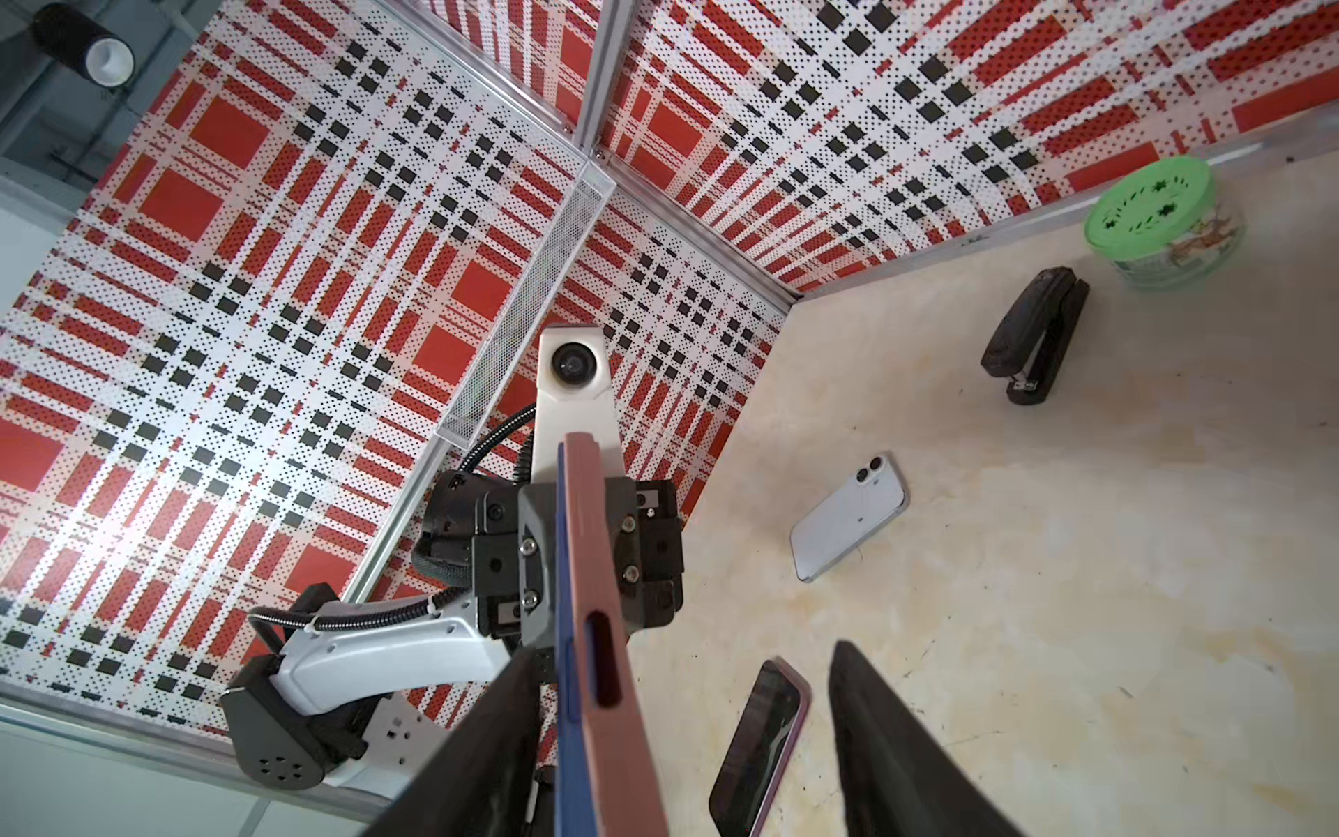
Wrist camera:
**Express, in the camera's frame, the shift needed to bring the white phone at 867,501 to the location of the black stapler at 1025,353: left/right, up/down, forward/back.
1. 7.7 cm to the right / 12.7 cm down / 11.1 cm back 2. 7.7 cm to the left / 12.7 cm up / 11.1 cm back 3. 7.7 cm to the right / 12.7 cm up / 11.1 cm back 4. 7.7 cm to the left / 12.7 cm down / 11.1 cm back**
3

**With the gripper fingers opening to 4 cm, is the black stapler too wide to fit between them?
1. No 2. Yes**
2

